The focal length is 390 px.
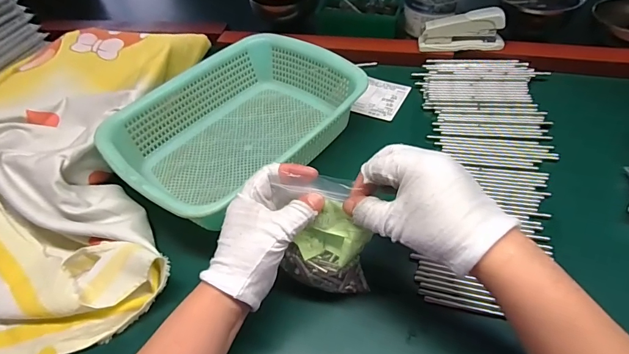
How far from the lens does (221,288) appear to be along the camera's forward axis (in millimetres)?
298

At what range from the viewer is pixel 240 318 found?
320mm

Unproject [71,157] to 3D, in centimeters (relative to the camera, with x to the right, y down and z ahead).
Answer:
(-27.1, -2.1, 42.9)

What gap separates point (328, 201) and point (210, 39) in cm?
49.9

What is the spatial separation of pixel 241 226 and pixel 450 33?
18.06 inches

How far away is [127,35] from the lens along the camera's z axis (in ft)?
2.040

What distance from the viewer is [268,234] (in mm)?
306

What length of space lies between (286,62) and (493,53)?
1.042ft

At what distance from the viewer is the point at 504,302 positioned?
0.256 m

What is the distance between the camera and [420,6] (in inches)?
23.79

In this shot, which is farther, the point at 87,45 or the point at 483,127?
the point at 87,45

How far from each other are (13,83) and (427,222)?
612mm

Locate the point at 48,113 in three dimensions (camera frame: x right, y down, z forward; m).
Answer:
(-0.358, -0.086, 0.519)

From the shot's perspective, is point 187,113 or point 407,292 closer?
point 407,292

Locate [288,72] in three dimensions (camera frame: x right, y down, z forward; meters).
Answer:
(-0.040, -0.162, 0.599)

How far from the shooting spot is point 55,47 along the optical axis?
611 millimetres

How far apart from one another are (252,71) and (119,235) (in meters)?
0.308

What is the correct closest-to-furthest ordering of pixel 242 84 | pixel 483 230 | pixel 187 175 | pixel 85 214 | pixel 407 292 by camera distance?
pixel 483 230
pixel 407 292
pixel 85 214
pixel 187 175
pixel 242 84

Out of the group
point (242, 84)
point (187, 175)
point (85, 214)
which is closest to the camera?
point (85, 214)

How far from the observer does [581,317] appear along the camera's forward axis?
0.778 feet

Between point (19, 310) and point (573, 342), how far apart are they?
0.463 m

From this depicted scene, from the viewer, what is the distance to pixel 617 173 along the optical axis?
0.449 metres
